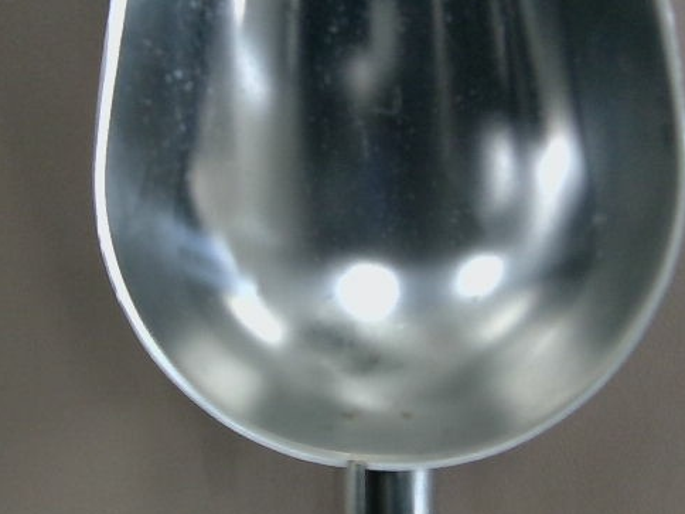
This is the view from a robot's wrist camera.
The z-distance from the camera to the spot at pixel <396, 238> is 5.6 inches.
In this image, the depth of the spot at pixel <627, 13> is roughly 5.4 inches.
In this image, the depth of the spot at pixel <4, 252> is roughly 6.2 inches.
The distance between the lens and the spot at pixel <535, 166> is 5.6 inches.
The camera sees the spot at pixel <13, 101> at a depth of 5.9 inches.
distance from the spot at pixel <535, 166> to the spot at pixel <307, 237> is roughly 2.0 inches
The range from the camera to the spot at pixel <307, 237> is 5.5 inches.
